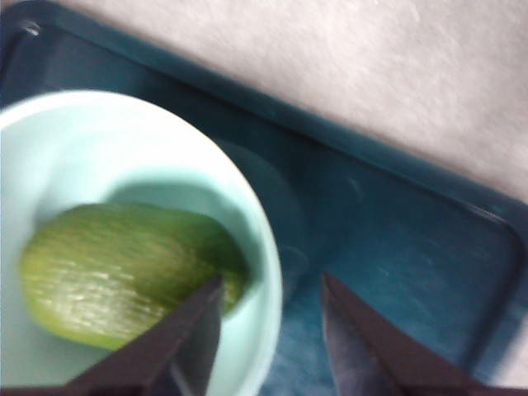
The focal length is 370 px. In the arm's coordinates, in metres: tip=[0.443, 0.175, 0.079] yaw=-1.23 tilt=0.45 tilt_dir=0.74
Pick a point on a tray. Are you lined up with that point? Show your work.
Tray: at (396, 239)
Spot straight below the gripper: (273, 286)
Error right in the picture ≈ 0.044 m
Error up in the picture ≈ 0.014 m
Picture right, in the arm's axes = (cos(yaw), sin(yaw)) = (cos(-1.23), sin(-1.23)) = (0.334, -0.942)
Picture up, in the arm's axes = (-sin(yaw), cos(yaw)) = (0.942, 0.334)
Move = error right × picture right + error up × picture up = 0.044 × (0.334, -0.942) + 0.014 × (0.942, 0.334) = (0.028, -0.037) m
Target = tip + move = (0.443, 0.175) + (0.028, -0.037) = (0.471, 0.138) m
Distance to move = √(0.028² + (-0.037)²) = 0.046 m
Lined up (within 0.02 m)? 0.046 ≥ 0.02, so no
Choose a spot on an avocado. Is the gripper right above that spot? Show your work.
Avocado: at (116, 277)
Spot straight below the gripper: (273, 286)
Error right in the picture ≈ -0.046 m
Error up in the picture ≈ 0.004 m
Picture right, in the arm's axes = (cos(yaw), sin(yaw)) = (cos(-1.23), sin(-1.23)) = (0.334, -0.942)
Picture up, in the arm's axes = (-sin(yaw), cos(yaw)) = (0.942, 0.334)
Move = error right × picture right + error up × picture up = -0.046 × (0.334, -0.942) + 0.004 × (0.942, 0.334) = (-0.012, 0.045) m
Target = tip + move = (0.443, 0.175) + (-0.012, 0.045) = (0.431, 0.220) m
Distance to move = √((-0.012)² + 0.045²) = 0.047 m
Lined up (within 0.02 m)? 0.047 ≥ 0.02, so no
